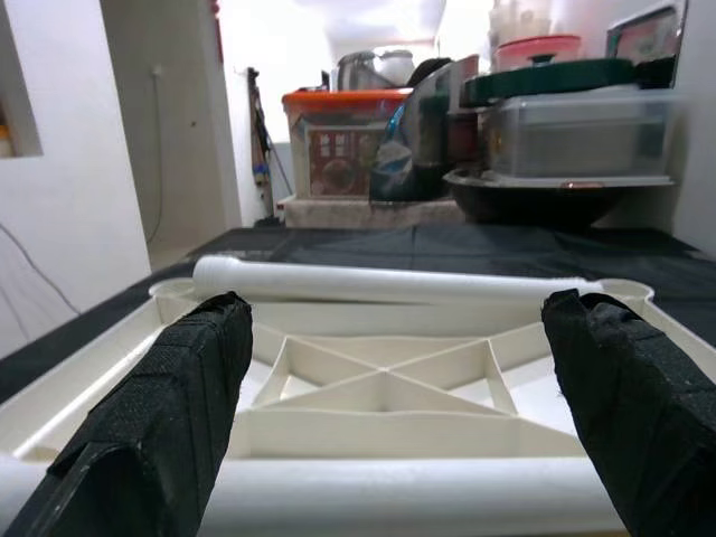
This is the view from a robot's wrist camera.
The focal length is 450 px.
So which is further, the upturned white tabletop near (386, 392) or the white leg tube near (403, 505)?

the upturned white tabletop

Next: pixel (232, 310) or pixel (384, 189), which is closer to the camera?

pixel (232, 310)

What's the depth to pixel (574, 250)?

approximately 28.2 inches

What's the distance from my viewpoint to pixel (676, 148)?

approximately 29.1 inches

The white leg tube near (403, 505) is how far from the upturned white tabletop near (386, 392)?

approximately 5.4 inches

What distance is pixel (201, 404) from the camera at?

approximately 3.0 inches

how far away is pixel (505, 329) from the camera in this shot

approximately 16.0 inches

How far is pixel (293, 318) from where the picture was taken?

approximately 17.1 inches

